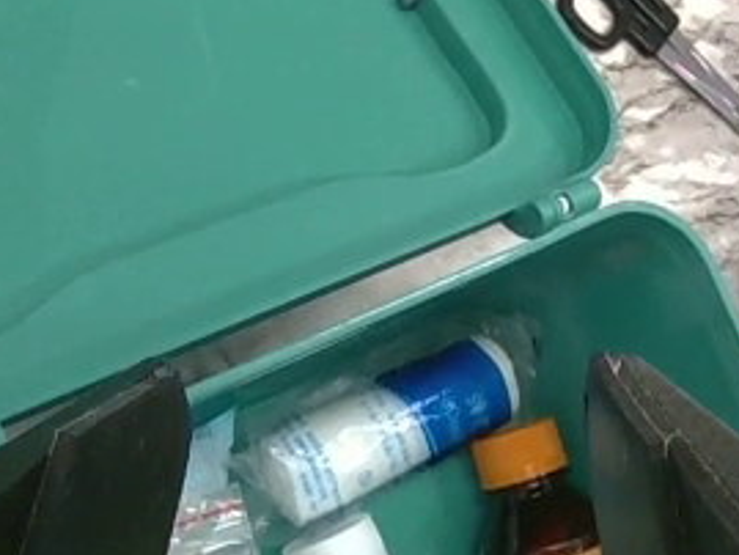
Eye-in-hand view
- lens-to-point (20, 333) distance: 22.8 cm
- point (100, 545)–point (34, 353) distance: 12.0 cm
- measured depth of point (48, 331): 22.8 cm
